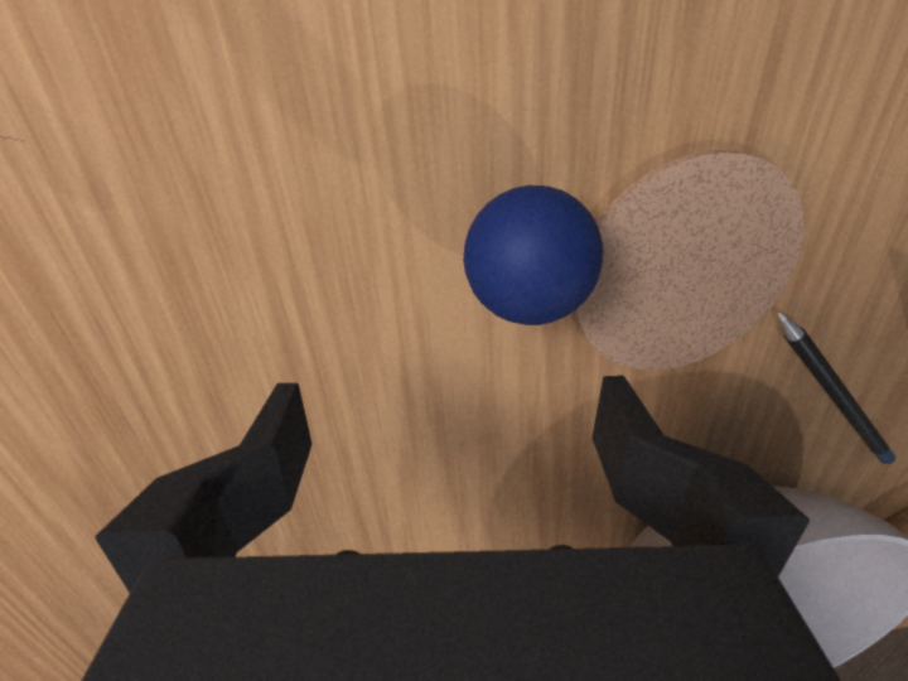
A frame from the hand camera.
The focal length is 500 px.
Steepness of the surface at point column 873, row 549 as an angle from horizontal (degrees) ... 70°
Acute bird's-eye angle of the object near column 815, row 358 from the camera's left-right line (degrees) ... 44°
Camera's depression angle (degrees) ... 56°
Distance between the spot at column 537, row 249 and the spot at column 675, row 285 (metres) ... 0.085 m
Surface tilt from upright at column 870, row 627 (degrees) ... 9°
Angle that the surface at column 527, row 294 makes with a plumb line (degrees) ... 69°
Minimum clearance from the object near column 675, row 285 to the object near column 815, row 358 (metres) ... 0.006 m
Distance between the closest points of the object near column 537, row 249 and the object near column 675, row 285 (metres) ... 0.011 m
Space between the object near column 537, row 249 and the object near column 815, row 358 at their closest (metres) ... 0.101 m
